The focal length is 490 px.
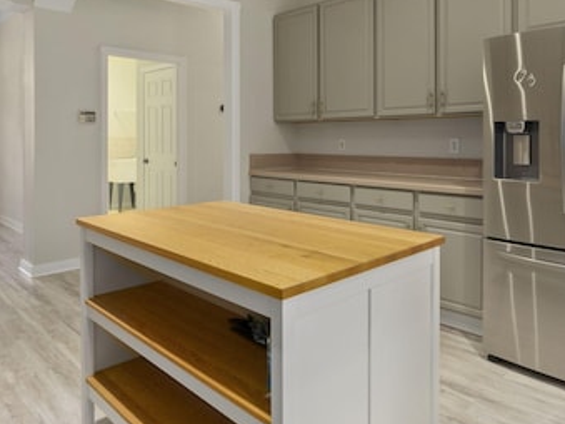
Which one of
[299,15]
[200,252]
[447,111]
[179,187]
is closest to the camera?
[200,252]

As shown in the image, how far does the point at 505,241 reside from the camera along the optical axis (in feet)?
8.49

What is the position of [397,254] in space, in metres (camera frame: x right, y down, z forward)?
(0.34, 0.12, 1.43)

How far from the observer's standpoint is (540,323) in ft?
8.22

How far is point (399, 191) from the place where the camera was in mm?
3233

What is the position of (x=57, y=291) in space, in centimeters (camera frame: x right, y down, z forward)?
(-178, 60, 398)

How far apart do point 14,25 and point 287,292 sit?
6.83 metres

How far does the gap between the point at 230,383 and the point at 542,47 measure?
6.96ft

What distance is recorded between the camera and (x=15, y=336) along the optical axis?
3102mm

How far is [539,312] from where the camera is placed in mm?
2506

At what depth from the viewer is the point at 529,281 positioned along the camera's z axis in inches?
99.2

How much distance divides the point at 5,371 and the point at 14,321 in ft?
2.53

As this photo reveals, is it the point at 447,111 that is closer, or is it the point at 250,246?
the point at 250,246

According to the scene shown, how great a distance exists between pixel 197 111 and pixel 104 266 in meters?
3.65

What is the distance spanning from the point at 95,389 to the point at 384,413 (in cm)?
115

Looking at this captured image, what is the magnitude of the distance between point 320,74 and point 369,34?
1.90 feet

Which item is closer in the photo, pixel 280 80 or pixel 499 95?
pixel 499 95

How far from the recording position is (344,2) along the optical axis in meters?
3.82

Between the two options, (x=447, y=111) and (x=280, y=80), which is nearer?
(x=447, y=111)

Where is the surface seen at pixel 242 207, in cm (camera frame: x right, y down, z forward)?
(-19, -3, 233)

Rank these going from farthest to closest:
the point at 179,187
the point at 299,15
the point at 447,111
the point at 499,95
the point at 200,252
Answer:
1. the point at 179,187
2. the point at 299,15
3. the point at 447,111
4. the point at 499,95
5. the point at 200,252

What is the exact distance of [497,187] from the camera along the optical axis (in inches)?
101

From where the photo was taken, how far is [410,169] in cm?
387
